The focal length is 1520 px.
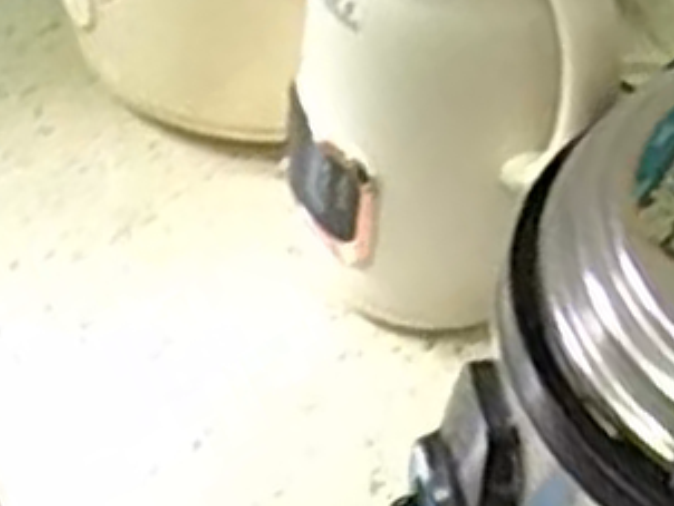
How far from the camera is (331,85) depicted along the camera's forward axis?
798 millimetres

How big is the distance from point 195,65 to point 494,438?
1.246 ft

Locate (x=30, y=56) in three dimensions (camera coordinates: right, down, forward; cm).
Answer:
(-19.8, -12.7, 99.5)

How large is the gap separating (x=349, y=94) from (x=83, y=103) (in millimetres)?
248

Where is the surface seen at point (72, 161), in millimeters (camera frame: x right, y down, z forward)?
(-161, -56, 941)

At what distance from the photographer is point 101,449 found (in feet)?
2.588

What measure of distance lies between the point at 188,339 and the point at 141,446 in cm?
8.2

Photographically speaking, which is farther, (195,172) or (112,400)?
(195,172)

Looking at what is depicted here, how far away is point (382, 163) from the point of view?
77.0 cm

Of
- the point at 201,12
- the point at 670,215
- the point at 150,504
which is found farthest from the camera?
the point at 201,12

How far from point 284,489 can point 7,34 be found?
0.397 meters

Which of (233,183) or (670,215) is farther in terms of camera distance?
(233,183)

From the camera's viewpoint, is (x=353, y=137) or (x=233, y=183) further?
(x=233, y=183)

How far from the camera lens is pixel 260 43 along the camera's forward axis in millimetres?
847

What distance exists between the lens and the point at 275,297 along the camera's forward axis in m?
0.870

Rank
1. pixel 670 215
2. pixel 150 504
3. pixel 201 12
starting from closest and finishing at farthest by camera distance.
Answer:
pixel 670 215, pixel 150 504, pixel 201 12

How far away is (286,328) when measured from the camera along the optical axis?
2.802 ft

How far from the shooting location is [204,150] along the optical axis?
944mm

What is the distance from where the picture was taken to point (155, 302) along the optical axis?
0.876 m

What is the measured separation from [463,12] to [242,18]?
19.2 cm

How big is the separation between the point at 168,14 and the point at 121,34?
4.2cm

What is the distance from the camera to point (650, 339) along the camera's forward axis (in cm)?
57.1

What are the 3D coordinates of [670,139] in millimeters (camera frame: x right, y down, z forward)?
(129, -44, 581)
